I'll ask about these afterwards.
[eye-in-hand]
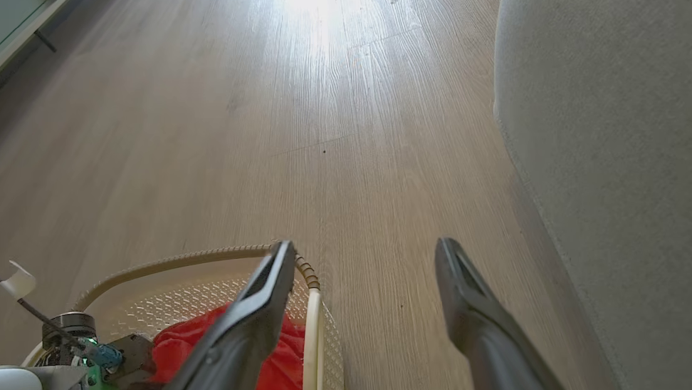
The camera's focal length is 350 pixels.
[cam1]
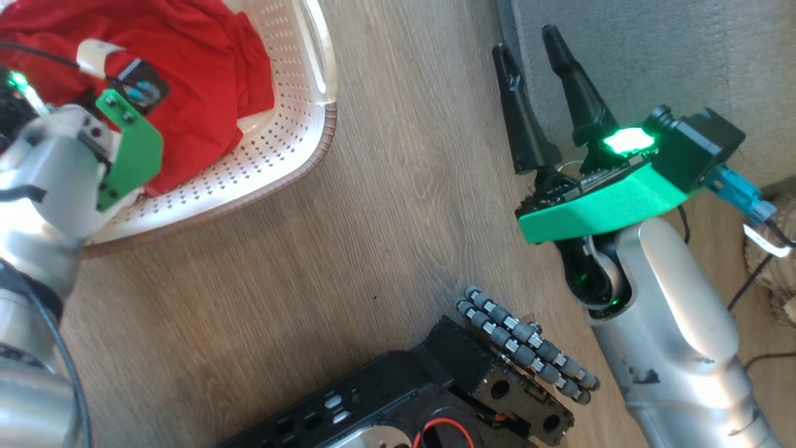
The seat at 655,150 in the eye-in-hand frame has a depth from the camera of 7 inches.
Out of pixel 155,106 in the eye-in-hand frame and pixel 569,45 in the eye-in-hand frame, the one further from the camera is pixel 155,106 in the eye-in-hand frame.
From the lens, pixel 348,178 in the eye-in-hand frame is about 23 inches away.
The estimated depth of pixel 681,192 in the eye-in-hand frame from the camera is 7 inches.
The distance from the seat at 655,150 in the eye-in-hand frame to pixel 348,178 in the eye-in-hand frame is 17 inches.
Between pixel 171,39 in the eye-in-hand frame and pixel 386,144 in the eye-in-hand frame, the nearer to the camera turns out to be pixel 386,144 in the eye-in-hand frame.
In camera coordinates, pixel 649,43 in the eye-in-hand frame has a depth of 7 inches.
